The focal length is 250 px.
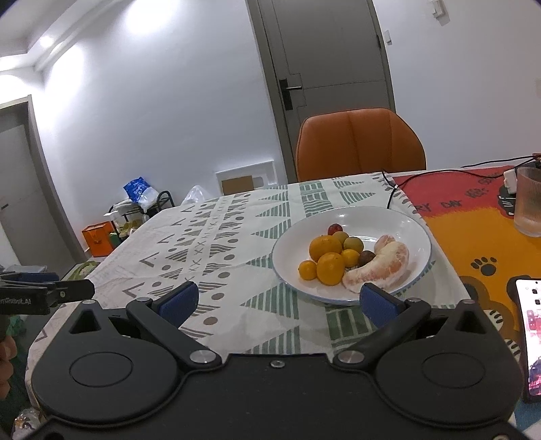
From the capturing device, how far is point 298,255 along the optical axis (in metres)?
0.346

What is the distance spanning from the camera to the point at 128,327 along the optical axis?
7.5 centimetres

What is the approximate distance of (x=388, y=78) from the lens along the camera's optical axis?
145.0cm

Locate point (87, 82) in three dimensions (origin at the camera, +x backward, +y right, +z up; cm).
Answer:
(-155.3, -175.3, 129.8)

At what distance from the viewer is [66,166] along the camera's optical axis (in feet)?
6.353

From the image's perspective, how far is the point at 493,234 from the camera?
298mm

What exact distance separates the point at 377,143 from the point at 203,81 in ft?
4.565

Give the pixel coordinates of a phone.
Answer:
(531, 332)

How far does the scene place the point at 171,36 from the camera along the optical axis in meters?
1.404

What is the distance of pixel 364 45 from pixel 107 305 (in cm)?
193.6

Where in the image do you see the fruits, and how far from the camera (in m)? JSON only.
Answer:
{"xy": [339, 260], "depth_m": 0.284}

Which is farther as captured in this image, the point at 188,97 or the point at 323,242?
the point at 188,97

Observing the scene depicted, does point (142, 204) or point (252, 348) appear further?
point (142, 204)

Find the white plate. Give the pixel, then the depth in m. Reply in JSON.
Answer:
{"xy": [402, 220], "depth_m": 0.329}

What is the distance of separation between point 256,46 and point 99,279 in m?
1.704

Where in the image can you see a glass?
[529,203]

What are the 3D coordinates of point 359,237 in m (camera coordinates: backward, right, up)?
(-0.363, 0.123, -0.020)

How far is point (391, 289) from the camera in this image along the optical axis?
9.81 inches

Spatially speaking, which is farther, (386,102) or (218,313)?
(386,102)

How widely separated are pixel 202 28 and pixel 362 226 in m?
1.883

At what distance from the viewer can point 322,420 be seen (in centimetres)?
3.7
